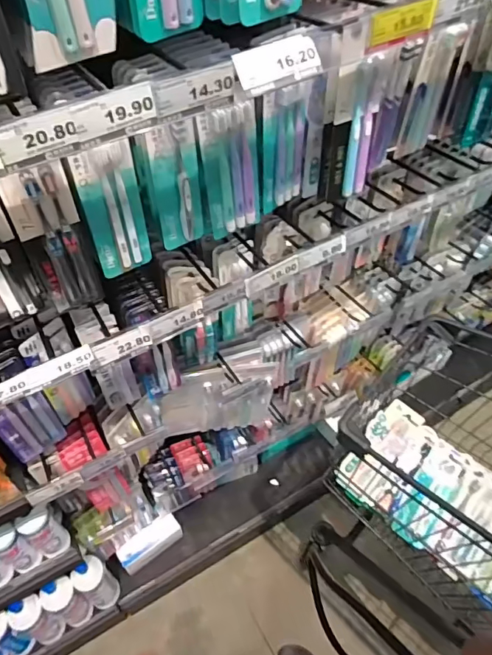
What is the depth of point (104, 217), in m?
0.57
